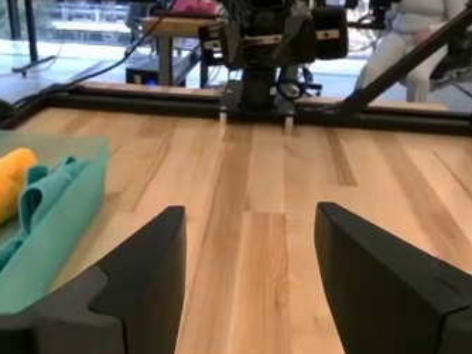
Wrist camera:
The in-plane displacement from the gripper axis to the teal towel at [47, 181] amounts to 13.8cm to the left and 9.7cm down.
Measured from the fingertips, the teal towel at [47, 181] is 28.9cm away.
